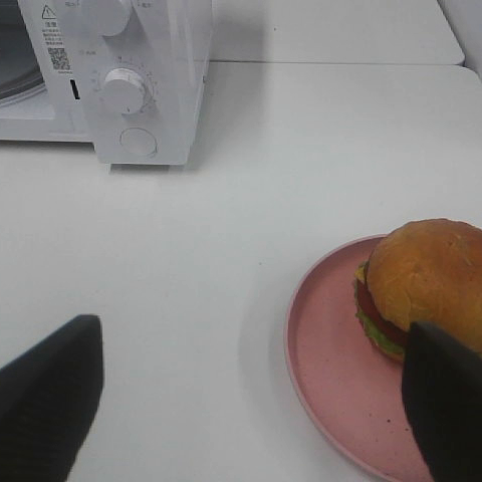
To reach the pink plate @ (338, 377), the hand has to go right.
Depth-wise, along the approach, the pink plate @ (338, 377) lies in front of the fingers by 19.4 centimeters.
